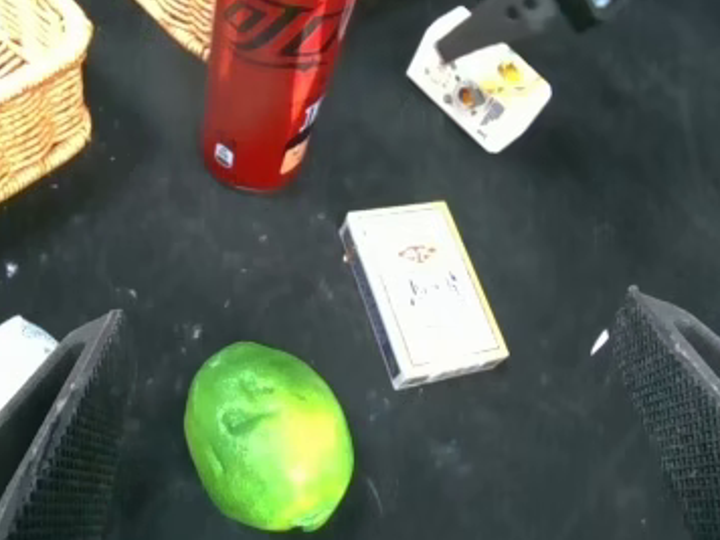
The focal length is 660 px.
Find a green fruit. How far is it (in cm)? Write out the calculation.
Pixel: (270, 435)
Endpoints: (268, 346), (268, 530)
Span in pixels = 530 - 346 = 184 px
Actual span ≈ 7.3 cm
Depth = focal length * actual span / span in pixels = 660 * 7.3 / 184 = 26.2 cm
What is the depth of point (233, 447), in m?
0.246
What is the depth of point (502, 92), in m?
0.393
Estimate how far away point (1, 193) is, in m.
0.313
